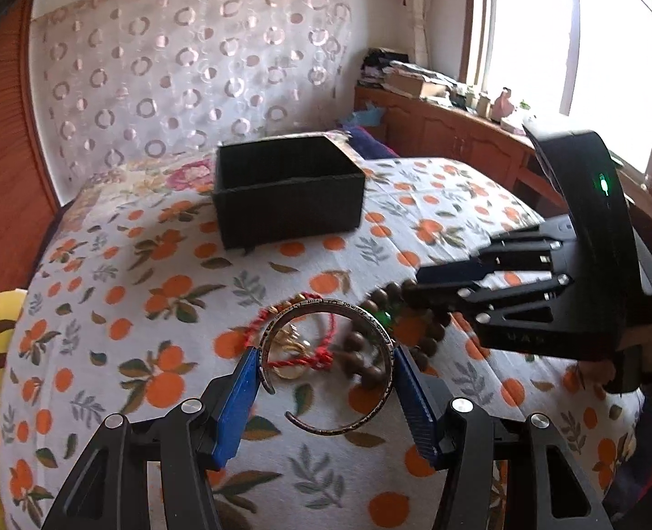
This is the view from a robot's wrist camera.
range to the bedspread at x=146, y=263	22.0 cm.
distance from the bedspread at x=146, y=263 to the surface at x=435, y=52	235.2 cm.
depth to the surface at x=323, y=148	30.9 cm.
depth to the surface at x=384, y=436	12.6 cm.
range delta the surface at x=435, y=52 minus the surface at x=173, y=398	143.4 cm.
